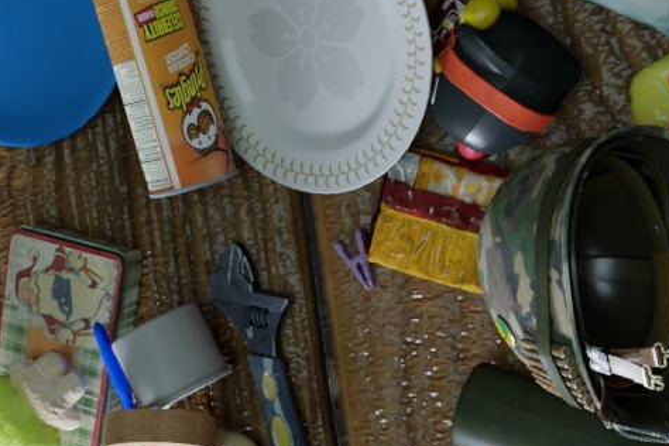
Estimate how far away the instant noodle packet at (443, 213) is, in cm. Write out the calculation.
Opposite edges: (449, 157), (422, 278)
True span ~ 9.7 cm
Span in the image = sqrt((449 - 422)**2 + (278 - 157)**2) = 124 px
Focal length ~ 1300 px
Depth = focal length * true span / span in the image = 1300 * 9.7 / 124 = 101.7 cm
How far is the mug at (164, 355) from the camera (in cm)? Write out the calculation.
Opposite edges: (128, 381), (213, 336)
True span ~ 8.2 cm
Span in the image = sqrt((213 - 128)**2 + (381 - 336)**2) = 96 px
Depth = focal length * true span / span in the image = 1300 * 8.2 / 96 = 111.0 cm
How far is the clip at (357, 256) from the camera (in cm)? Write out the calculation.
Opposite edges: (342, 239), (370, 290)
True span ~ 4.8 cm
Span in the image = sqrt((370 - 342)**2 + (290 - 239)**2) = 58 px
Depth = focal length * true span / span in the image = 1300 * 4.8 / 58 = 107.6 cm
